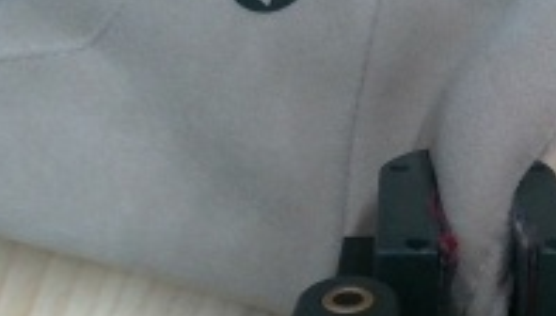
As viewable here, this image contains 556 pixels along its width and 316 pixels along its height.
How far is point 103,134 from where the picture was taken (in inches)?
4.68

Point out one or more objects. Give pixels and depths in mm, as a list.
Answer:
- glove (159,100): 118 mm

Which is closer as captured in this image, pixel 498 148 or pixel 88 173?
pixel 498 148

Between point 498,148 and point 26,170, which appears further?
point 26,170

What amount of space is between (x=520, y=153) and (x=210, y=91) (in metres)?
0.056

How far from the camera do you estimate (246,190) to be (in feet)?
0.367

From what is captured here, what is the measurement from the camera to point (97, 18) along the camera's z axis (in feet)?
0.409

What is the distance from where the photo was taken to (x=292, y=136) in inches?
4.34

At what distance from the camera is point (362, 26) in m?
0.110

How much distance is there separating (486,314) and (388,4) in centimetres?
5.8

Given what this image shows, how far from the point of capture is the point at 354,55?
109 millimetres

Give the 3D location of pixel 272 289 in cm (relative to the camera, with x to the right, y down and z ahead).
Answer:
(-0.1, 2.3, 10.7)

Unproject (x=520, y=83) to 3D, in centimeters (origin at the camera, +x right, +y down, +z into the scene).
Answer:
(3.9, -1.2, 9.4)

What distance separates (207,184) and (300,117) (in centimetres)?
2.1

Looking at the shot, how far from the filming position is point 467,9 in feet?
0.358

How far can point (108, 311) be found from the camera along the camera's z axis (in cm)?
13.6
